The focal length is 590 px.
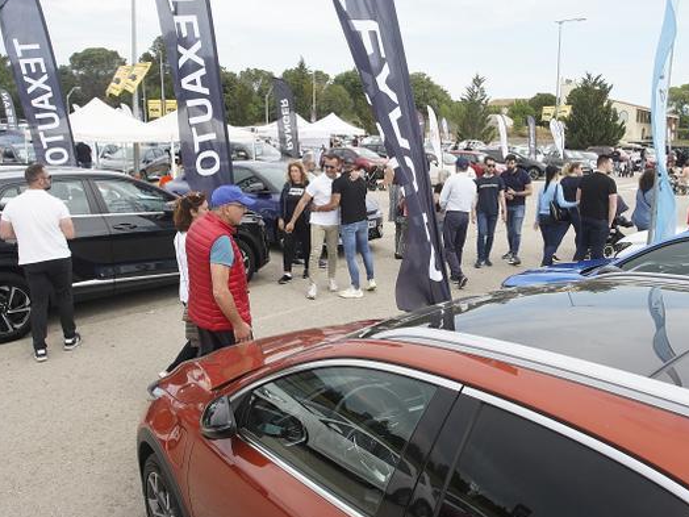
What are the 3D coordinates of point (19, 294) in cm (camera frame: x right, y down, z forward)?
(-328, 36, 637)

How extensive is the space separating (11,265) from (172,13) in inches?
139

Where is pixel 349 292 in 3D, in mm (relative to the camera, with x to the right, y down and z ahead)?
(78, 448, 7805)

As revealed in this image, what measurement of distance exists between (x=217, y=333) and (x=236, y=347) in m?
0.80

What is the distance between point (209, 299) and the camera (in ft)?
13.7

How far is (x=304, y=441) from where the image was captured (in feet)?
6.91

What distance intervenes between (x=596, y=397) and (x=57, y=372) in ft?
17.1

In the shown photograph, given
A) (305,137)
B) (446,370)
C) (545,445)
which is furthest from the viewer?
(305,137)

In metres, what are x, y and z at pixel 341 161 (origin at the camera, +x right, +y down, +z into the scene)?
(-0.02, -1.26, 7.78)

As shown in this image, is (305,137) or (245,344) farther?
(305,137)

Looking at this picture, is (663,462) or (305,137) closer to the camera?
(663,462)

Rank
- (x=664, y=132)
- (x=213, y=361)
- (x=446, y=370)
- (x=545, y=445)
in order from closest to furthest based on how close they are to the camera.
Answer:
(x=545, y=445) → (x=446, y=370) → (x=213, y=361) → (x=664, y=132)

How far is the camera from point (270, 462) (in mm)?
2128

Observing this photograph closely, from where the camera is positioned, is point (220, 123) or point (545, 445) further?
point (220, 123)

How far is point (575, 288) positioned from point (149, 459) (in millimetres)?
2164

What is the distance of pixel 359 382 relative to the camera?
6.51 feet

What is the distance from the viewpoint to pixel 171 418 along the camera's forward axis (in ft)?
9.26

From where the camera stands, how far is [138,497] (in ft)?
11.8

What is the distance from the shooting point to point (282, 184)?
10.6 metres

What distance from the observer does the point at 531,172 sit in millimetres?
27632

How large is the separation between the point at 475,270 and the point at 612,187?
2.48m

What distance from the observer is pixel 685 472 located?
3.57 feet

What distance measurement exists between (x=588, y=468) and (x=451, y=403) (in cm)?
41
